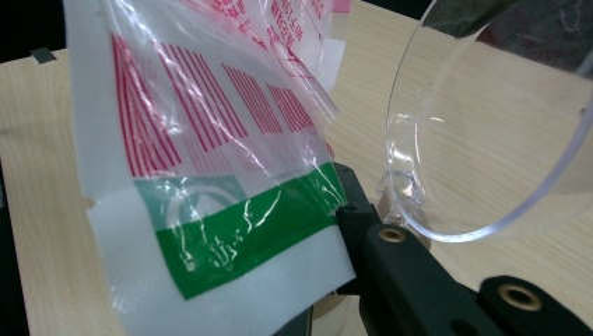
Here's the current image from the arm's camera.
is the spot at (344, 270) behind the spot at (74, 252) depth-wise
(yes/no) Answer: No.
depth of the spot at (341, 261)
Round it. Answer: Looks like 8 cm.
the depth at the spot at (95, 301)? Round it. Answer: 19 cm from the camera.
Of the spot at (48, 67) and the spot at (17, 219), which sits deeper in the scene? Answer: Farther: the spot at (48, 67)
